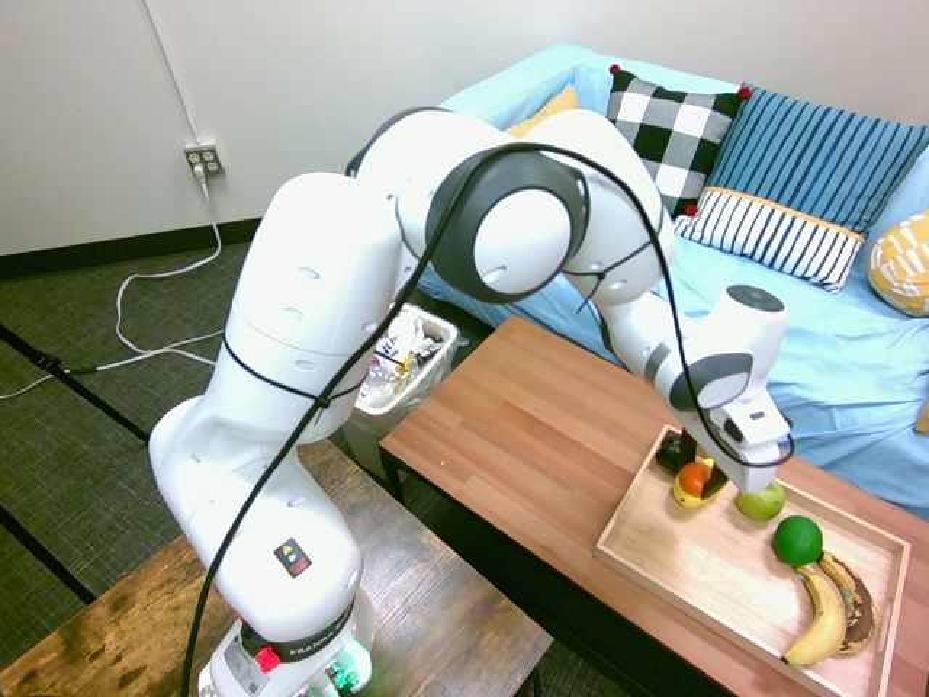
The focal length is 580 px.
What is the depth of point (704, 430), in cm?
81.1
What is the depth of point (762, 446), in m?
0.722
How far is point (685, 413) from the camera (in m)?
0.850
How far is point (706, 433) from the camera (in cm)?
80.8
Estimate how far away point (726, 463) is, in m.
0.775
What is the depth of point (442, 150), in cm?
38.7
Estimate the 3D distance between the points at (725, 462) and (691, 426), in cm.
7.8
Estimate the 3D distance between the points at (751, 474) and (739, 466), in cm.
2.2
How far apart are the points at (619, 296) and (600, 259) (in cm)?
5.4
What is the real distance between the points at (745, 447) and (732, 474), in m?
0.063
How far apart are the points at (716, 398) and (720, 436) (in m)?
0.139
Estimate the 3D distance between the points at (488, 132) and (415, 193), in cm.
6.7
